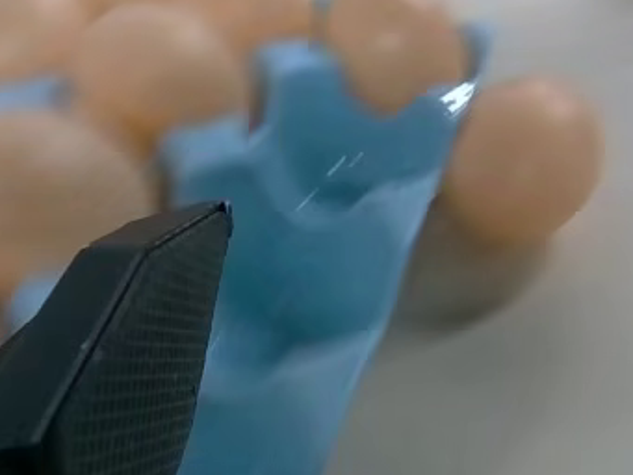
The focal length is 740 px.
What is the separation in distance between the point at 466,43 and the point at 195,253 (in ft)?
0.448

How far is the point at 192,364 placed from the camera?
9.2cm

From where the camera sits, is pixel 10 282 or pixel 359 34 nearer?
pixel 10 282

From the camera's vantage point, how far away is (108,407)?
0.070m

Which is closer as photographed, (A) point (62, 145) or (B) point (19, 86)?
(A) point (62, 145)

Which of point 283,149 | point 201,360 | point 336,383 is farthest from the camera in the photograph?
point 283,149

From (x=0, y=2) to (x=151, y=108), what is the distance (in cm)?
5.6

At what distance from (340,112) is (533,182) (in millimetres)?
49

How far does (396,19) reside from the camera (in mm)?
189

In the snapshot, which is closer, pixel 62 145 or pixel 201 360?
pixel 201 360

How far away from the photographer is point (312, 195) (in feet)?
0.553

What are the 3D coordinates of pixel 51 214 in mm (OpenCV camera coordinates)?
(-45, -4, 133)

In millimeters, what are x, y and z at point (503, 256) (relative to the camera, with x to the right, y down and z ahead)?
(47, 5, 179)

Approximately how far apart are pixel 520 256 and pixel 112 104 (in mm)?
101

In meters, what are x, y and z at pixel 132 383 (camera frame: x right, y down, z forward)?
(-0.017, 0.014, 0.074)

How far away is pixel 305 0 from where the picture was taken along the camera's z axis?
0.684 feet

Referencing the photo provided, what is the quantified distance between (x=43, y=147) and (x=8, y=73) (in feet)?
0.186

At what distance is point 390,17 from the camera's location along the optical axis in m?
0.189

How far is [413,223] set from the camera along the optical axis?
150 mm

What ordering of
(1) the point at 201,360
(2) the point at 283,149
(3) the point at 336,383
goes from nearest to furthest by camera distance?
(1) the point at 201,360 < (3) the point at 336,383 < (2) the point at 283,149

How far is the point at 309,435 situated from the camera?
0.384 feet

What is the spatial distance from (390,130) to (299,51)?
33 mm

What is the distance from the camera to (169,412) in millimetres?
84
